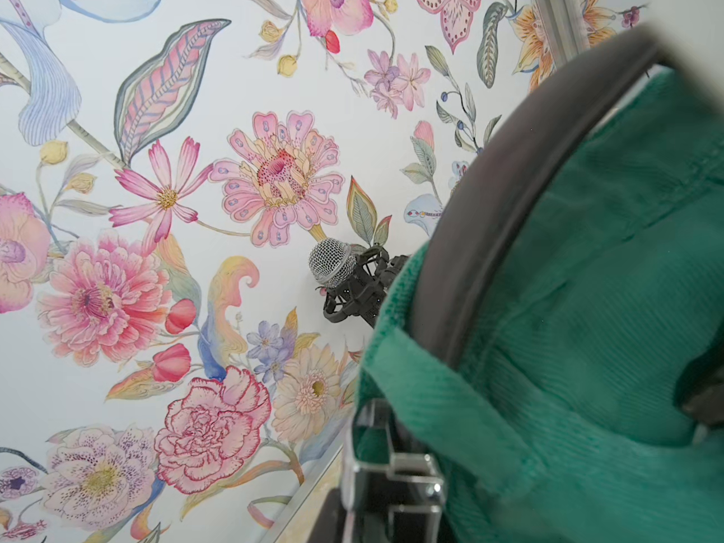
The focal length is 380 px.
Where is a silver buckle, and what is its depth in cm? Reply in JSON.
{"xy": [394, 494], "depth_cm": 7.3}
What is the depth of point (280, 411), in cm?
51.1
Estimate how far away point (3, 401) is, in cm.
35.0
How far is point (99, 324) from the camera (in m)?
0.377
